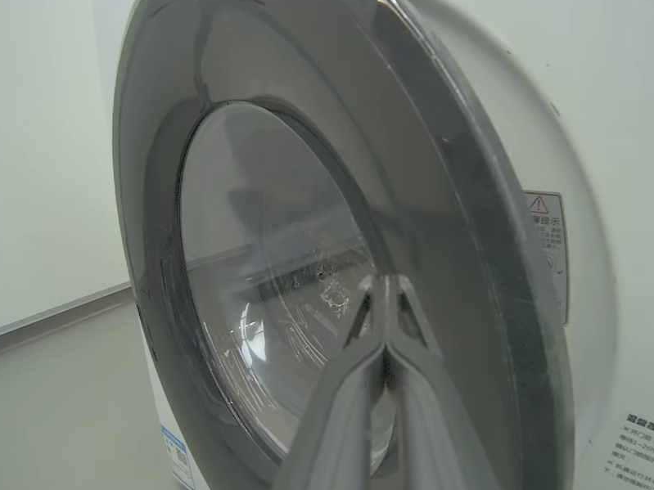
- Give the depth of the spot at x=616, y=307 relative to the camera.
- 18.6 cm
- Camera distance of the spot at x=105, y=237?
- 104.9 cm
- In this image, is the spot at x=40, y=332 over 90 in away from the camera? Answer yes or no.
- No
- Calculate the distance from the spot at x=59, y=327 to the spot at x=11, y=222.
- 32.9 cm
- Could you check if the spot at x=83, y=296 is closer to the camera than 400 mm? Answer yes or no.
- No
